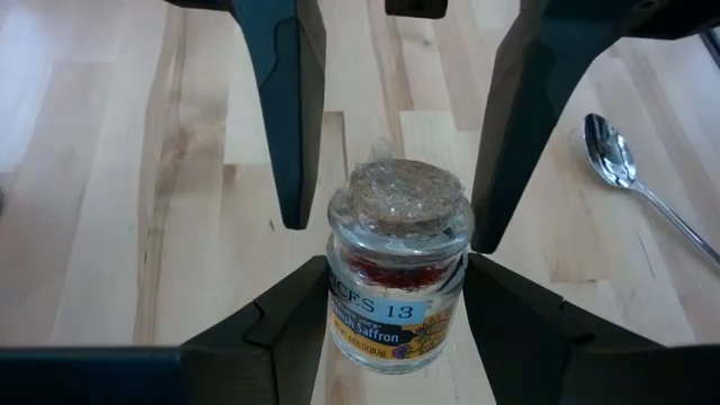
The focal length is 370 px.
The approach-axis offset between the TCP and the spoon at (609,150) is 7 in.
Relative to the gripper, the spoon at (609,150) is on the right.
